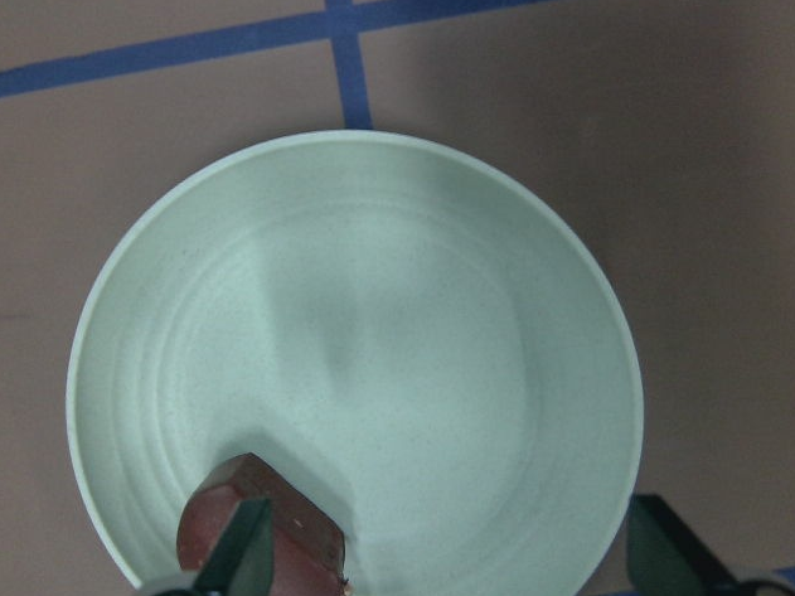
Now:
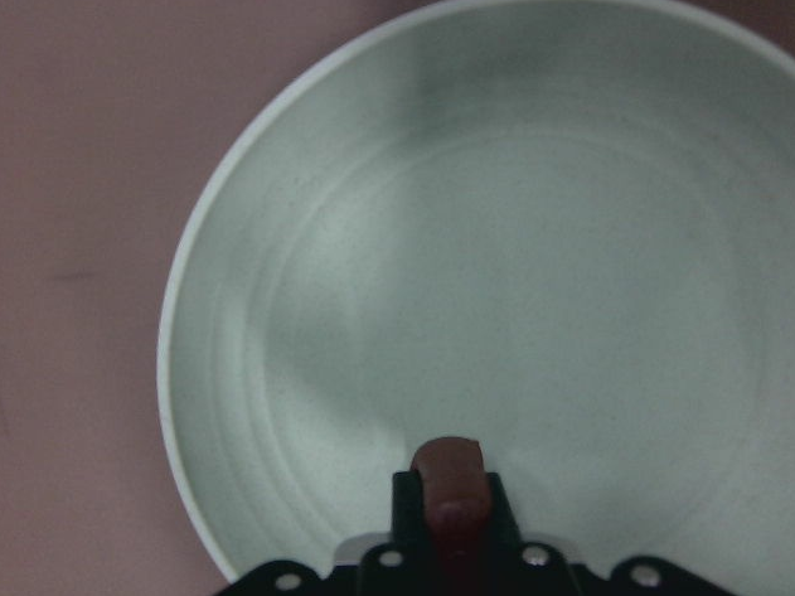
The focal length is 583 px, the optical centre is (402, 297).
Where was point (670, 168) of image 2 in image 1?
[466, 254]
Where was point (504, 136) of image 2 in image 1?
[344, 226]
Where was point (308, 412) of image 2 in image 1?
[190, 430]
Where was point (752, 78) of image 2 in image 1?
[505, 198]
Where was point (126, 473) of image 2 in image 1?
[45, 475]
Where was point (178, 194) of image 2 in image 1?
[98, 257]
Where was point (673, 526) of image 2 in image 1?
[476, 531]
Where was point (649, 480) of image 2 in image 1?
[457, 494]
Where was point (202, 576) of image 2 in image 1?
[102, 563]
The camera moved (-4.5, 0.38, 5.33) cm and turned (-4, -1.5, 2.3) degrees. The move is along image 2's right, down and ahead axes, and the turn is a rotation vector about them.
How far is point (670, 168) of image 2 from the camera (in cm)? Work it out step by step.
Same point in image 1: (466, 254)
Lens distortion: small
Without the rotation = (466, 254) rotated by (4, 1.5, -2.3) degrees = (479, 210)
Disparity in x = 479 - 670 = -191 px
Pixels from centre = 479 - 402 = 77 px
Depth = (focal length * move right - pixels from centre * move ahead) / disparity = (583 * (-4.5) - 77 * 5.33) / (-191) = (-2623.5 - 410.41) / (-191) = -3033.91 / (-191) = 15.9 cm
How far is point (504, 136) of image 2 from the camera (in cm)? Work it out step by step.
Same point in image 1: (344, 226)
Lens distortion: small
Without the rotation = (344, 226) rotated by (4, 1.5, -2.3) degrees = (355, 187)
Disparity in x = 355 - 504 = -149 px
Pixels from centre = 355 - 402 = -47 px
Depth = (focal length * move right - pixels from centre * move ahead) / disparity = (583 * (-4.5) - (-47) * 5.33) / (-149) = (-2623.5 - (-250.51)) / (-149) = -2372.99 / (-149) = 15.9 cm
